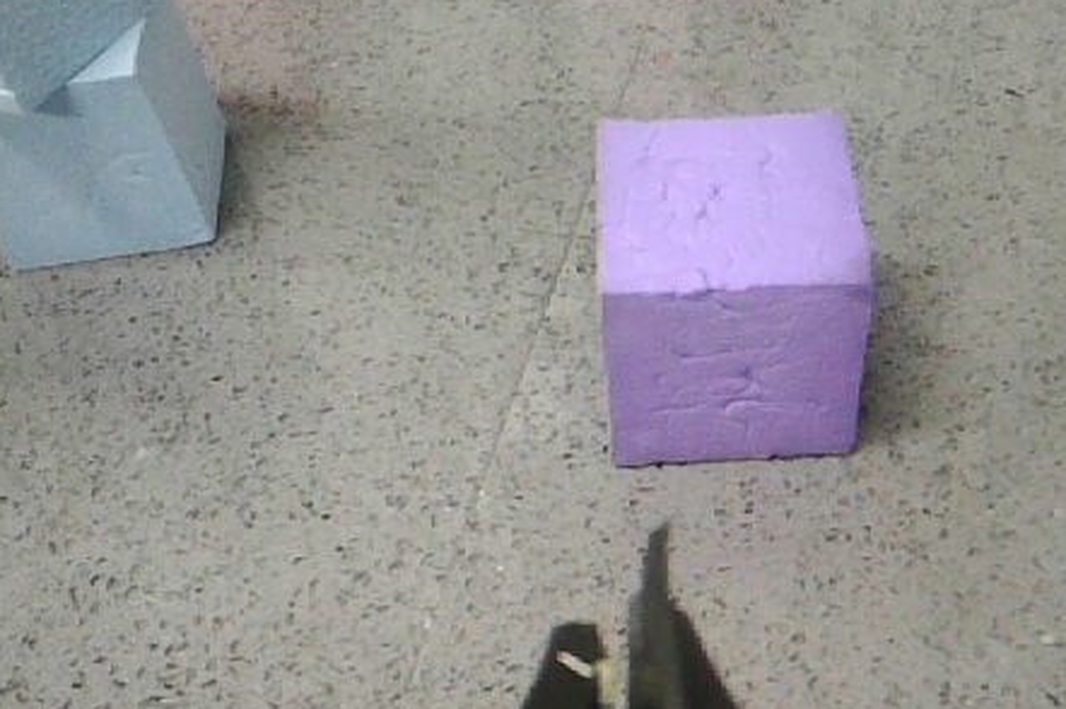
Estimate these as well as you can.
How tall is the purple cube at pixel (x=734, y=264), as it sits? roughly 60 millimetres
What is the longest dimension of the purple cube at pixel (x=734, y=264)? roughly 80 millimetres
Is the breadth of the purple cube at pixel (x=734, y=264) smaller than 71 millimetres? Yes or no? yes
